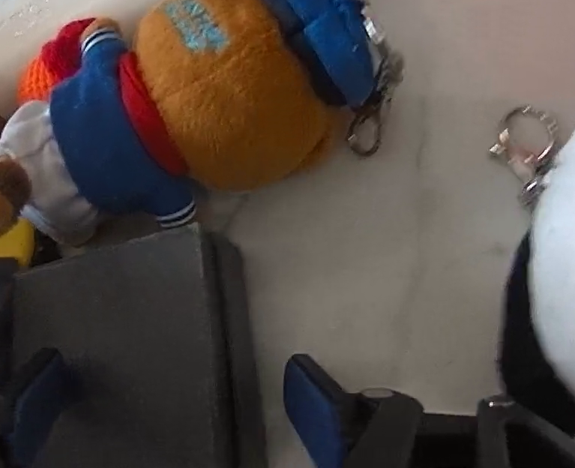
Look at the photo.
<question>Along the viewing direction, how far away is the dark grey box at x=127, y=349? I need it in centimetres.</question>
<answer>14.0 centimetres, roughly.</answer>
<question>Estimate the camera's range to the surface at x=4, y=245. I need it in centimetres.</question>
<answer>Depth: 19.6 centimetres.</answer>
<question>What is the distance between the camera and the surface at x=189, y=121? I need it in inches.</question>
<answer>Maybe 6.1 inches.</answer>
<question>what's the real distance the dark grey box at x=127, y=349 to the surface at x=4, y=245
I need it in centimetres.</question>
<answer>They're about 9.1 centimetres apart.</answer>
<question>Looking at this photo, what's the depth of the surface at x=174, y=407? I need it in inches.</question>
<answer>Maybe 5.2 inches.</answer>
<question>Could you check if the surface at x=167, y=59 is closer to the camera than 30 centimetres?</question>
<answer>yes</answer>
